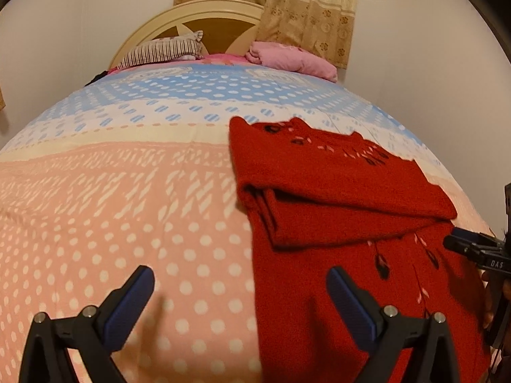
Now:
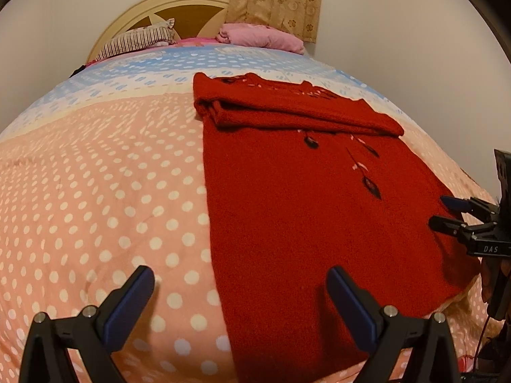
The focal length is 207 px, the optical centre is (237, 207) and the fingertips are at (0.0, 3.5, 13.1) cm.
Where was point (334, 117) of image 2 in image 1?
[401, 208]
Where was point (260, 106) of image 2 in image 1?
[324, 198]
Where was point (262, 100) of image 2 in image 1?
[323, 182]
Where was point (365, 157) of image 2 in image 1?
[428, 274]
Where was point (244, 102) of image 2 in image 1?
[304, 192]
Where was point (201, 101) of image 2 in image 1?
[246, 186]
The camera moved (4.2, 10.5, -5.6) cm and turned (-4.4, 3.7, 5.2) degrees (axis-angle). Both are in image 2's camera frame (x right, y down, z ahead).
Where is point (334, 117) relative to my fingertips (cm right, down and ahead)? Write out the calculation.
In image 1: (401, 208)
Lens distortion: too large to triangulate
Depth by eye ≈ 26.6 cm
Right of the camera ≈ 14.6 cm
Down from the camera ≈ -13.7 cm
From the fingertips = (right, down, depth) - fingertips = (14.6, -13.7, 26.6) - (0.0, 3.5, 13.1) = (14.6, -17.2, 13.5) cm
Between the fingers? no
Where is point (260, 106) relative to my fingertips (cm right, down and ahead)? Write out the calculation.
In image 1: (324, 198)
Lens distortion: too large to triangulate
Depth by eye ≈ 25.1 cm
Right of the camera ≈ 2.9 cm
Down from the camera ≈ -13.5 cm
From the fingertips = (right, down, depth) - fingertips = (2.9, -13.5, 25.1) - (0.0, 3.5, 13.1) = (2.9, -17.0, 12.0) cm
Between the fingers? no
